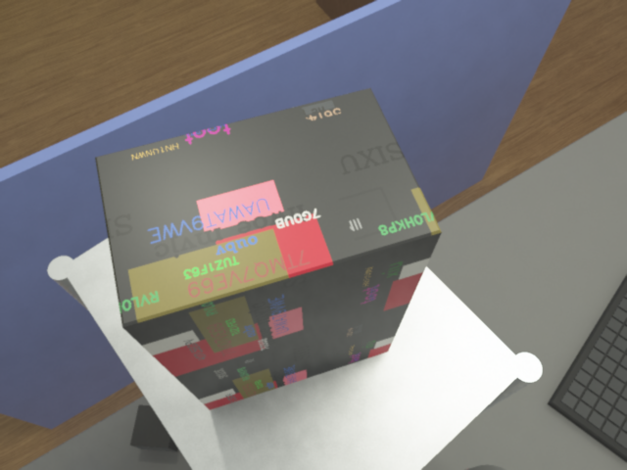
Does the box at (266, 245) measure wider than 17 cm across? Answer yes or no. no
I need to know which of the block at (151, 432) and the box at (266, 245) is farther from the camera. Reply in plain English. That's the block.
